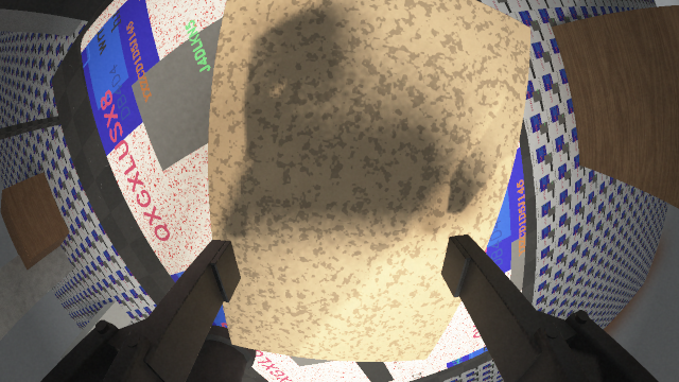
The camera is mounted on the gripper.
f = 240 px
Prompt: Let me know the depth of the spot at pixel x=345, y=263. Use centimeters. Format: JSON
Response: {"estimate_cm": 13.0}

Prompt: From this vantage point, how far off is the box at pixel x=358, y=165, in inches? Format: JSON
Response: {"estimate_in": 4.4}

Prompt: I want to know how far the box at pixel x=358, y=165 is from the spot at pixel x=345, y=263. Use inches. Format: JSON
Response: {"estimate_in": 2.2}

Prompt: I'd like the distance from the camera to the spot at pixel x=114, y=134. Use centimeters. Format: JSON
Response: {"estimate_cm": 18.7}

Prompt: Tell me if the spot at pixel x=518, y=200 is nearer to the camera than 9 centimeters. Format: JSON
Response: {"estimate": false}

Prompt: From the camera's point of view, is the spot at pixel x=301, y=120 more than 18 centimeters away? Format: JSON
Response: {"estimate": false}

